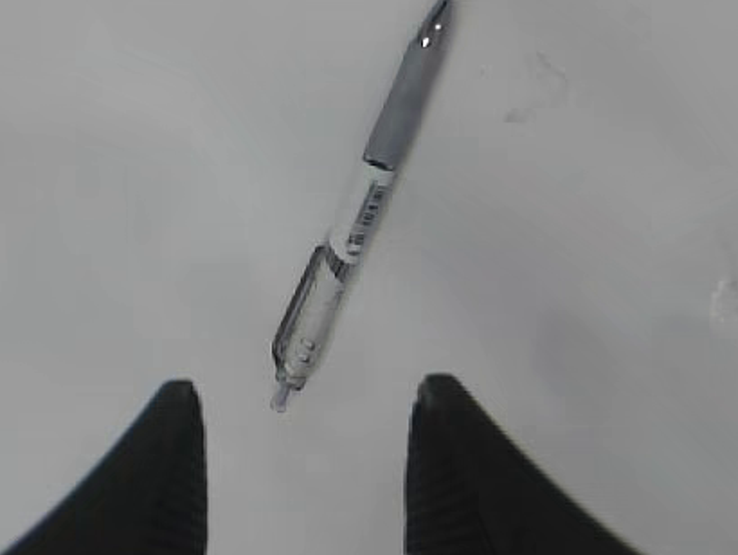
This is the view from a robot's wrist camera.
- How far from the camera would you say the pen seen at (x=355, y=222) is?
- 29.0 cm
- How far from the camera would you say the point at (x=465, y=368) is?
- 30.9 cm
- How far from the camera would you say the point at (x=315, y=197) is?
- 30.0 cm
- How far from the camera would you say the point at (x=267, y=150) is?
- 29.8 cm
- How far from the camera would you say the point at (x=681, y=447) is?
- 30.4 cm
